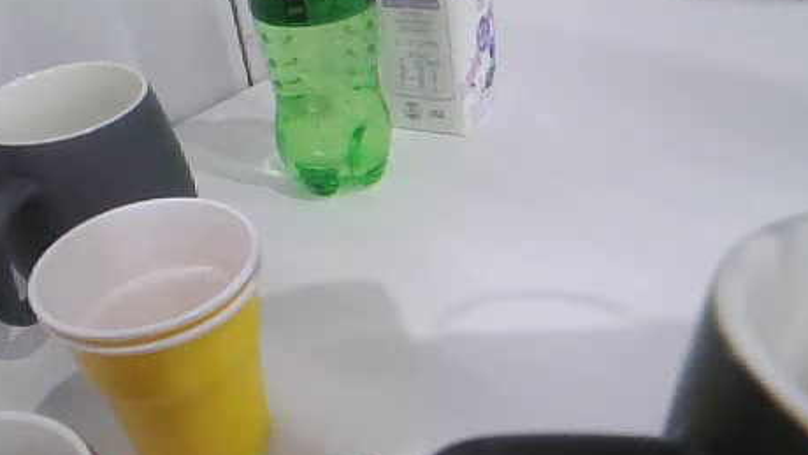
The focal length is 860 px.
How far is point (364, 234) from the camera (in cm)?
44.5
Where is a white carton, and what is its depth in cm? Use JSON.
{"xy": [434, 18], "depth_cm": 49.3}
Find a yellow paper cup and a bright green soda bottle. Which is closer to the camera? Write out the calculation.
Yellow paper cup: at (162, 343), depth ≈ 25.7 cm
Bright green soda bottle: at (311, 44), depth ≈ 42.8 cm
Depths: 25.7 < 42.8
Closer to the camera: yellow paper cup
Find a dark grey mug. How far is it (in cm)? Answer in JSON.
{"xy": [65, 158], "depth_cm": 36.1}
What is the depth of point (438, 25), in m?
0.495
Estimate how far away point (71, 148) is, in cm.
36.1
